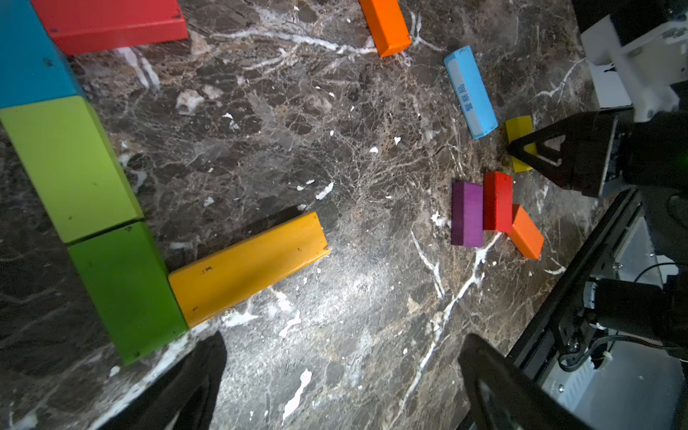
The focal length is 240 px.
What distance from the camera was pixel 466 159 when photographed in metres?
0.261

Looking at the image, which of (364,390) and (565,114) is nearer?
(364,390)

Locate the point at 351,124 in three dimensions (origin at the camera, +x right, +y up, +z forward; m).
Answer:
(0.011, 0.065, 0.199)

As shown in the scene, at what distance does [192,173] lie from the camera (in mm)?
147

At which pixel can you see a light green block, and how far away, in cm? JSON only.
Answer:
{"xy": [70, 168], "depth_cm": 11.3}

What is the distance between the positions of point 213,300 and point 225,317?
0.022 m

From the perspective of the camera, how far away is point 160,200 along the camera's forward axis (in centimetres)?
13.9

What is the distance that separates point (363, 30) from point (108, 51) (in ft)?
0.590

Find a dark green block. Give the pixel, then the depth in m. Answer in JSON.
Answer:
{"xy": [127, 286], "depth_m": 0.119}

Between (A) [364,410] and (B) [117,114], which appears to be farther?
(A) [364,410]

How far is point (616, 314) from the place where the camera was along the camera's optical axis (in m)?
0.309

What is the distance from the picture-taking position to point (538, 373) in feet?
0.969

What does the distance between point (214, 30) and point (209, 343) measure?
173 millimetres

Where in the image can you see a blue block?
(26, 56)

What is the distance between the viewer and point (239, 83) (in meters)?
0.162

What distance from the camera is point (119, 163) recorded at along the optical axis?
5.21 inches

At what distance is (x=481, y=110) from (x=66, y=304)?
34.6 centimetres

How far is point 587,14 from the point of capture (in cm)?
43.1

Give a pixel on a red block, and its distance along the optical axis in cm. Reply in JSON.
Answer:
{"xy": [111, 22], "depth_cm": 12.3}

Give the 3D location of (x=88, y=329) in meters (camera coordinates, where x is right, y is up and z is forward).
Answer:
(-0.127, -0.058, 0.122)

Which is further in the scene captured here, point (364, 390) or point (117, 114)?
point (364, 390)

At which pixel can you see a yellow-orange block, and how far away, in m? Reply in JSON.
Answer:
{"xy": [249, 266], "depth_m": 0.143}
